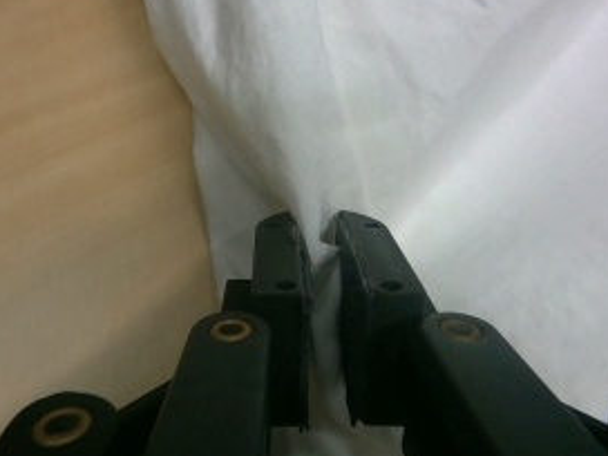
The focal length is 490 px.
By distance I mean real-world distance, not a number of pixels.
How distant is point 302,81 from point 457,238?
0.167 ft

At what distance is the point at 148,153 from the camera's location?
125mm

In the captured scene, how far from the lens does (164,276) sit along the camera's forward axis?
11.1 cm

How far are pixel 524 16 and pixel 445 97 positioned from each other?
53 millimetres

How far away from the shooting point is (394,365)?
0.254ft

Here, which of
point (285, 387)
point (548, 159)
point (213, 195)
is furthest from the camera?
point (548, 159)

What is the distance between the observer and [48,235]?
0.362 feet

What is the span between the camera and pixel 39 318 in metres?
0.102

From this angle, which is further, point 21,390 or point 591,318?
point 591,318

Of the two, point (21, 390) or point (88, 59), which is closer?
point (21, 390)

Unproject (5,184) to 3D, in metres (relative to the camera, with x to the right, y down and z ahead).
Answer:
(-0.073, -0.011, 0.115)

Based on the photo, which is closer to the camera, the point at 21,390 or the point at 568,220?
the point at 21,390

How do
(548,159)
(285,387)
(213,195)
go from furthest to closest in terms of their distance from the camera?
(548,159), (213,195), (285,387)

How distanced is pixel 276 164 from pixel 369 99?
0.123 feet

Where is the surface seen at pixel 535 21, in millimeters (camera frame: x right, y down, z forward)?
(74, -67, 162)

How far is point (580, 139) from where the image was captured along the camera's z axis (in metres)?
0.142

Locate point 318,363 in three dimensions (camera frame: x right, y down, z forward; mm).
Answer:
(3, 25, 90)

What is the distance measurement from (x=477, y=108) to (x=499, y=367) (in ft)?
0.296

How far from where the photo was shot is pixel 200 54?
11.4 centimetres

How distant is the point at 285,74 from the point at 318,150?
0.84 inches

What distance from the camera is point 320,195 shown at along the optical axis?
102 millimetres

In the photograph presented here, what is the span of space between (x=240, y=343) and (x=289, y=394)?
0.017 metres

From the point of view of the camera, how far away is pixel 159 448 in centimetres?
5.0
